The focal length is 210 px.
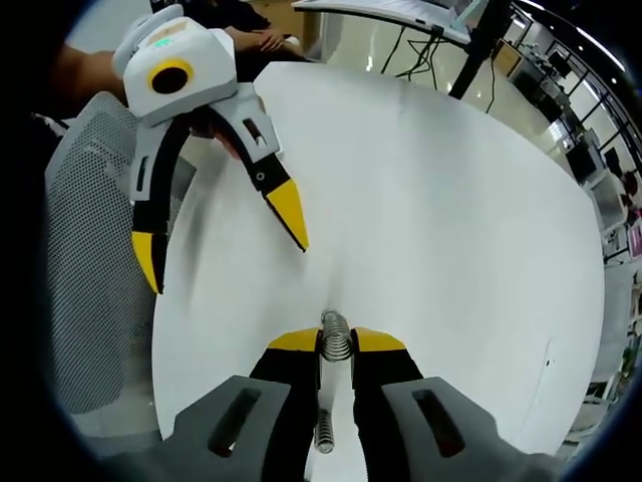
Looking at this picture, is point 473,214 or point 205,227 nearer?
point 205,227

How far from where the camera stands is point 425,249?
20.4cm

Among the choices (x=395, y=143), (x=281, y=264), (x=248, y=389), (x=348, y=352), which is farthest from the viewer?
(x=395, y=143)

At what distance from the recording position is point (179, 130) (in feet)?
0.373

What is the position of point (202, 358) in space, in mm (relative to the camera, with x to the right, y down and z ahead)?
(-126, 120, 157)

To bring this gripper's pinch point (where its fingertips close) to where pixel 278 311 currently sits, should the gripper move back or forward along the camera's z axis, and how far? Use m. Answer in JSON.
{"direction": "forward", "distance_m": 0.052}

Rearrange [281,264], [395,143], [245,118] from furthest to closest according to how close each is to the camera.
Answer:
[395,143] > [281,264] > [245,118]

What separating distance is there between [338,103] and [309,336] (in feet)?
0.974

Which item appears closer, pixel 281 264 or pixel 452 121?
pixel 281 264

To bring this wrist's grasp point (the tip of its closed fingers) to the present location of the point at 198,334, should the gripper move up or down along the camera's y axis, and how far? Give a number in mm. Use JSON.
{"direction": "down", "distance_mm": 35}

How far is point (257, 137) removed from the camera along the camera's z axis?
12.5 cm

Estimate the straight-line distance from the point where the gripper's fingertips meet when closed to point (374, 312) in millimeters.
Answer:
69

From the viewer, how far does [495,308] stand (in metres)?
0.187

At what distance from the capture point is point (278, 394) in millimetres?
51

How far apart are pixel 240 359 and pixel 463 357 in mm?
230

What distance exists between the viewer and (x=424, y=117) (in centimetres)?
27.1

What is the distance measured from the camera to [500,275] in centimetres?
20.0

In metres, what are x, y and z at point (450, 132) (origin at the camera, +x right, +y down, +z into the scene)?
(0.193, -0.166, 0.267)

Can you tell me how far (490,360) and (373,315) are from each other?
0.171 metres

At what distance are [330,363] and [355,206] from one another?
0.154m

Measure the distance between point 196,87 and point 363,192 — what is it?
18.3cm

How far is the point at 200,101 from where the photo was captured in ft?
0.316

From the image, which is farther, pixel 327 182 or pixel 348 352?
pixel 327 182

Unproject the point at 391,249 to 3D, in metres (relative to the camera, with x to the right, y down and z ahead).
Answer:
(0.061, 0.012, 0.202)

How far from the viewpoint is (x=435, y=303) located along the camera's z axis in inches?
7.37

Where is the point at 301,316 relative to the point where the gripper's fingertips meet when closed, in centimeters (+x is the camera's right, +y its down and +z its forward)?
(-2.9, 0.9, 5.3)

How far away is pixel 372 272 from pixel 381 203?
0.074 m
